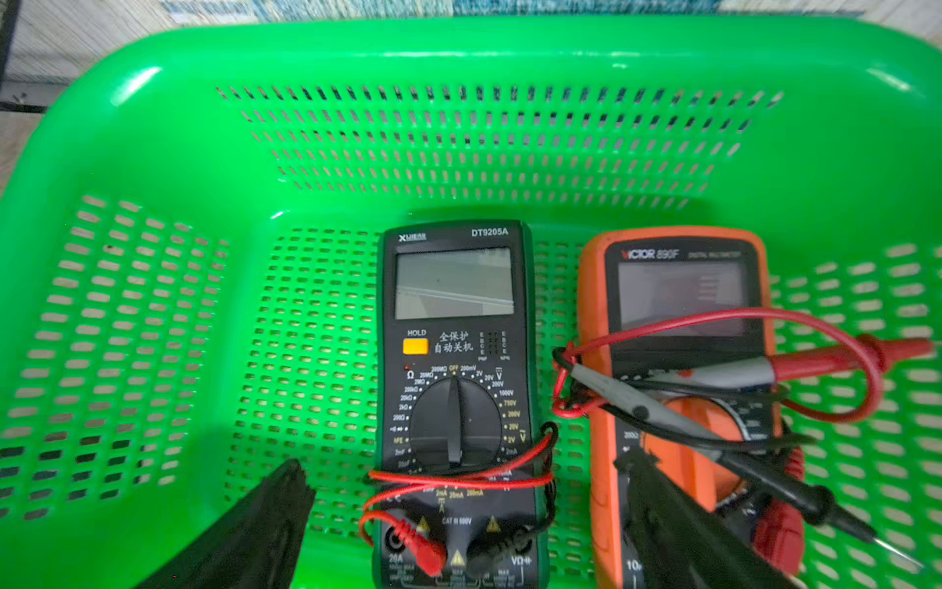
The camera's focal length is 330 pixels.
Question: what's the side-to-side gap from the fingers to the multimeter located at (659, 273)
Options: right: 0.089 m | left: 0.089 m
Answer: right: 0.089 m

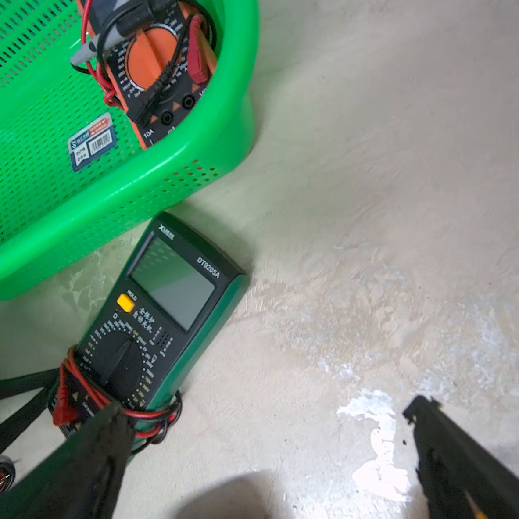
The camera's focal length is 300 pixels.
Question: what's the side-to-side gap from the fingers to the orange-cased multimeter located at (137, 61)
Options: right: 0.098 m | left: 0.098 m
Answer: left: 0.098 m

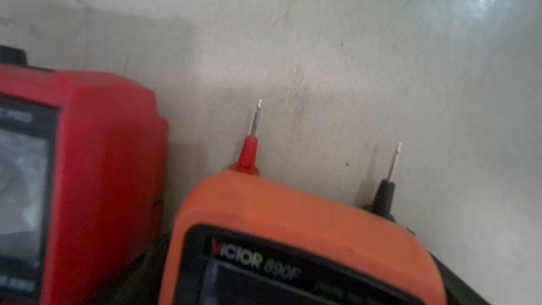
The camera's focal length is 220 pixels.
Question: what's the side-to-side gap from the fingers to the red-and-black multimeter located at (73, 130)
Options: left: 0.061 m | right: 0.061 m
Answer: left: 0.061 m

